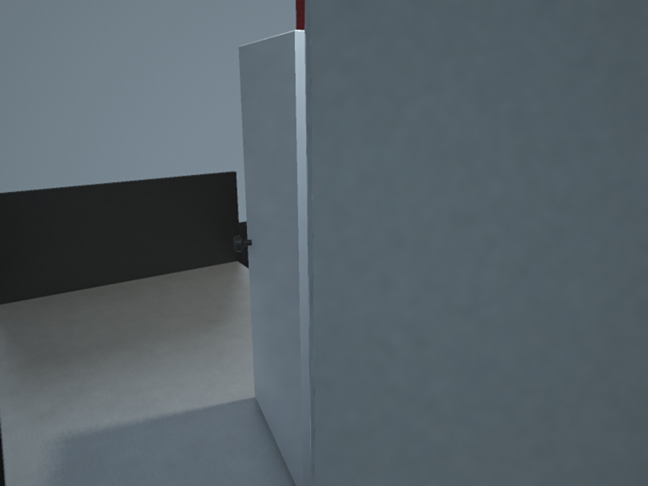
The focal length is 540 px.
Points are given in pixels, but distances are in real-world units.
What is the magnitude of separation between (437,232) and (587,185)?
9.4 centimetres

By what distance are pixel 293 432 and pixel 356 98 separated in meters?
0.589

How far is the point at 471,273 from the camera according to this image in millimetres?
342

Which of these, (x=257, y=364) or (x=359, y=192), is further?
(x=257, y=364)

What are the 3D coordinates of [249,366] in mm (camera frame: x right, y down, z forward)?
(-158, 260, 1137)

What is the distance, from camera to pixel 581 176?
1.072 feet

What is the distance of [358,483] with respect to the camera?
38.5cm

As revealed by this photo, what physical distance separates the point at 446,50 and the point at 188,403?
34.38 inches

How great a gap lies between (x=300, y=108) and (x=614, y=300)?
1.273ft

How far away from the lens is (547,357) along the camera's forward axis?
1.185 feet

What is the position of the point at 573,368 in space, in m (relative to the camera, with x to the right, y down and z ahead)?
(0.168, 0.084, 0.364)

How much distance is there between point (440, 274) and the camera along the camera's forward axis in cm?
34.2

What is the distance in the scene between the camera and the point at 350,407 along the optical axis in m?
0.367

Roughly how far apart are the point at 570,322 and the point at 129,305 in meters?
1.297

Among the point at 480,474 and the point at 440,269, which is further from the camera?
the point at 480,474

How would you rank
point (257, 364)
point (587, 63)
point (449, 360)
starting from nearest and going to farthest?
point (587, 63) < point (449, 360) < point (257, 364)

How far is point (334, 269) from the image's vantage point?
1.109 ft

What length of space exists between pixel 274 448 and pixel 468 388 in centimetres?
59.6

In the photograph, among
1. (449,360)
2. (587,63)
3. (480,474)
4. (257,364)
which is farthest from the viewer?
(257,364)

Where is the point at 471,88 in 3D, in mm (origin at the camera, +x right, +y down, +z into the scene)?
(85, -88, 310)

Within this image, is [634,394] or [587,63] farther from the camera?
[634,394]

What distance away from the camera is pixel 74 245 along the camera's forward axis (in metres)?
1.525

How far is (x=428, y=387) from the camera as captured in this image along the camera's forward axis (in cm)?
36.5
